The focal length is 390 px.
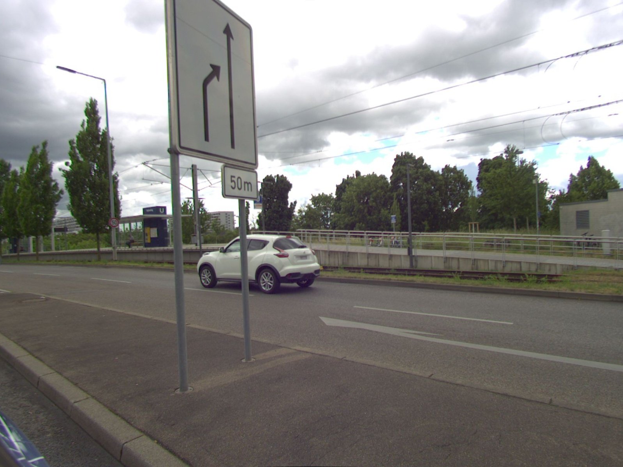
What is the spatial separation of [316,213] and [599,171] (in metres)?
30.2

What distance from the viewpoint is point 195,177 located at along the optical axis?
31101 millimetres

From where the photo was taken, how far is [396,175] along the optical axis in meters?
43.4

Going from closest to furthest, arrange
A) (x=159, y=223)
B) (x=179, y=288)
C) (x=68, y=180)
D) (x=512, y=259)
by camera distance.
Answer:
(x=179, y=288) < (x=512, y=259) < (x=68, y=180) < (x=159, y=223)

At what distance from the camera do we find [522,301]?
27.4 ft

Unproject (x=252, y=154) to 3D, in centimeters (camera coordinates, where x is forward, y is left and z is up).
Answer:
(435, 66, 86)

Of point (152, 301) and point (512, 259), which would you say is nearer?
point (152, 301)

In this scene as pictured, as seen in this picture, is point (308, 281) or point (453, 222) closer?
point (308, 281)

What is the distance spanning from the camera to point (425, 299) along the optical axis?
345 inches

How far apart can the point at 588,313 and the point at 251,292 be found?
752 centimetres

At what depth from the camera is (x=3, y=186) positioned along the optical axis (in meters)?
39.0

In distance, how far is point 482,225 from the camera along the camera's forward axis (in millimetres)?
39568

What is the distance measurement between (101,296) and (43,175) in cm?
2810

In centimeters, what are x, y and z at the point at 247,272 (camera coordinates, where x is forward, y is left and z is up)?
(1066, 177, -104)

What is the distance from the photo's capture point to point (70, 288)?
41.6 feet

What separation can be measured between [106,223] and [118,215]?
4.10ft

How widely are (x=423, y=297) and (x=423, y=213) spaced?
3529 centimetres

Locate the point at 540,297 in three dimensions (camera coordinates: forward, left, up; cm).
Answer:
(870, -514, -140)

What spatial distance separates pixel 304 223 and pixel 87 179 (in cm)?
2401

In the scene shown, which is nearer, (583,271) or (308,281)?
(308,281)

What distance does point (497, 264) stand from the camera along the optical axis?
15.8 m

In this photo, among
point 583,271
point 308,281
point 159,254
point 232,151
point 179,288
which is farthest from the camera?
point 159,254

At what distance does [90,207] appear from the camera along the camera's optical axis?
81.9 feet
